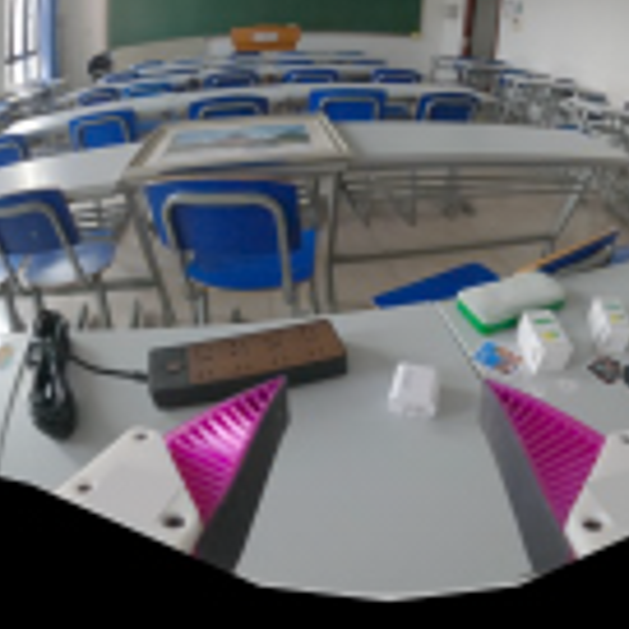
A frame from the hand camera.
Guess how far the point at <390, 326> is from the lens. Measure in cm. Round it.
The point at <390, 326> lies at roughly 53 centimetres from the camera.

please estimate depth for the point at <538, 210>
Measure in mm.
The camera sees the point at <538, 210> at a depth of 2497 millimetres.

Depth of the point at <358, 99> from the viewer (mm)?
From where the picture was taken, the point at <358, 99> is about 1694 millimetres away.

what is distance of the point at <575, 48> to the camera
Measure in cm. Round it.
The point at <575, 48> appears at a camera distance of 313 centimetres.

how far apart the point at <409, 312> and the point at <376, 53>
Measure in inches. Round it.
As the crow flies, the point at <409, 312> to the point at <376, 53> is 280 inches.

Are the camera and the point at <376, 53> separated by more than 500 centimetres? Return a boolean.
true

